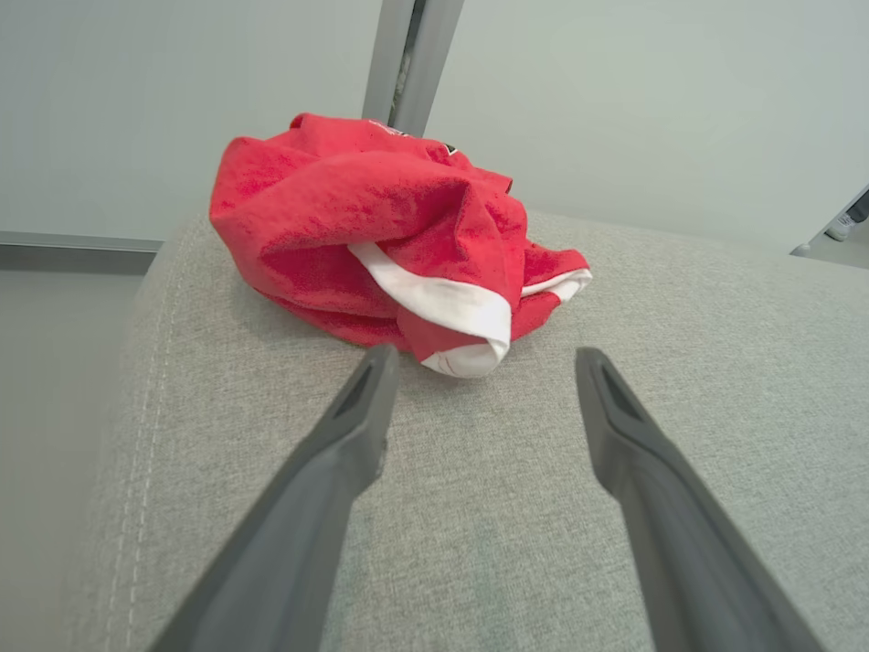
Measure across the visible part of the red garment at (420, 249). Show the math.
True size ≈ 15.8 cm
Edge pixels: (216, 181), (567, 299)
Size in the image = sqrt((567 - 216)^2 + (299 - 181)^2) = 370 px
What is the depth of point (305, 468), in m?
0.07
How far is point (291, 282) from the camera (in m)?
0.17
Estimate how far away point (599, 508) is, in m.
0.18
